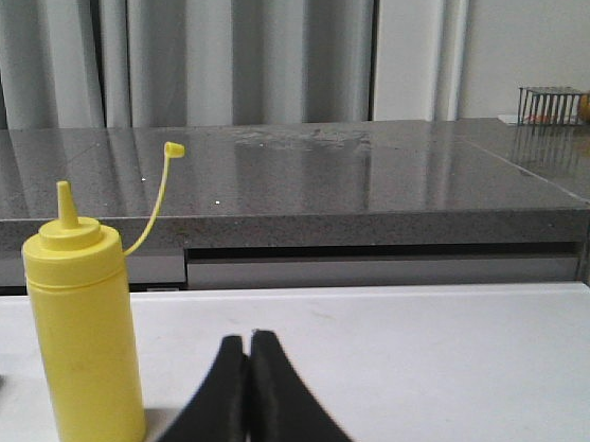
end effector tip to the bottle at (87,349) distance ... 10 inches
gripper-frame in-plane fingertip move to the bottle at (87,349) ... left 4 inches; down 5 inches
